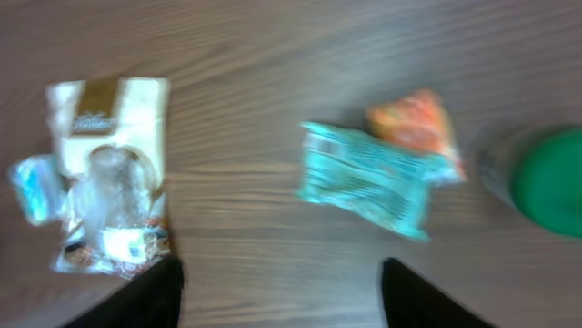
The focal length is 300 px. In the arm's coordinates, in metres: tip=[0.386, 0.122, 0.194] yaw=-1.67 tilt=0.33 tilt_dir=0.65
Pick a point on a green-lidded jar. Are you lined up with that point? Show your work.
Green-lidded jar: pixel (528, 163)
Spot straight below the gripper: (334, 166)
Gap right in the image ≈ 0.121 m
Gap up in the image ≈ 0.019 m
Image right, in the arm's axes = (cos(yaw), sin(yaw)) = (cos(-1.67), sin(-1.67)) = (-0.099, -0.995)
Image up, in the arm's axes = (-sin(yaw), cos(yaw)) = (0.995, -0.099)
Move = gap right × image right + gap up × image up = 0.121 × (-0.099, -0.995) + 0.019 × (0.995, -0.099) = (0.007, -0.122) m
New position = tip + move = (0.386, 0.122) + (0.007, -0.122) = (0.393, 0.000) m
Distance to move = √(0.007² + (-0.122)²) = 0.122 m
Lined up (within 0.02 m)? 0.122 ≥ 0.02, so no
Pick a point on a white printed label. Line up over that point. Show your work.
White printed label: pixel (124, 245)
Spot straight below the gripper: (334, 166)
Gap right in the image ≈ -0.229 m
Gap up in the image ≈ -0.101 m
Image right, in the arm's axes = (cos(yaw), sin(yaw)) = (cos(-1.67), sin(-1.67)) = (-0.099, -0.995)
Image up, in the arm's axes = (-sin(yaw), cos(yaw)) = (0.995, -0.099)
Move = gap right × image right + gap up × image up = -0.229 × (-0.099, -0.995) + (-0.101) × (0.995, -0.099) = (-0.078, 0.238) m
New position = tip + move = (0.386, 0.122) + (-0.078, 0.238) = (0.308, 0.360) m
Distance to move = √((-0.078)² + 0.238²) = 0.250 m
Already lined up (within 0.02 m)? 0.250 ≥ 0.02, so no
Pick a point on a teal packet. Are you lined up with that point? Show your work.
Teal packet: pixel (366, 177)
Spot straight below the gripper: (334, 166)
Gap right in the image ≈ 0.028 m
Gap up in the image ≈ -0.006 m
Image right, in the arm's axes = (cos(yaw), sin(yaw)) = (cos(-1.67), sin(-1.67)) = (-0.099, -0.995)
Image up, in the arm's axes = (-sin(yaw), cos(yaw)) = (0.995, -0.099)
Move = gap right × image right + gap up × image up = 0.028 × (-0.099, -0.995) + (-0.006) × (0.995, -0.099) = (-0.009, -0.027) m
New position = tip + move = (0.386, 0.122) + (-0.009, -0.027) = (0.377, 0.095) m
Distance to move = √((-0.009)² + (-0.027)²) = 0.028 m
Lined up (within 0.02 m)? 0.028 ≥ 0.02, so no
